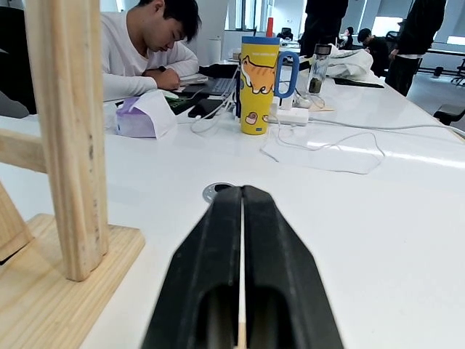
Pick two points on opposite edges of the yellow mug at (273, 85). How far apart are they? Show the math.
Physical span ≈ 13.4 cm
Edge pixels: (240, 85), (295, 86)
Apparent span = √((295 - 240)² + (86 - 85)²) = 55 px
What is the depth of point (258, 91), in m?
0.506
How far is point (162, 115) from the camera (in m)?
0.555
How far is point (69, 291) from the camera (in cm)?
18.5
